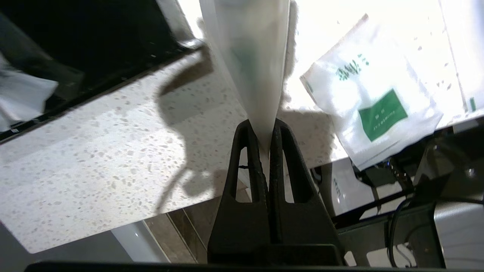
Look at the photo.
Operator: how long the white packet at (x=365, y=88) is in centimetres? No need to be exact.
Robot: 9 cm
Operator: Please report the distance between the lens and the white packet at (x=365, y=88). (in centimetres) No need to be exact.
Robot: 16 cm
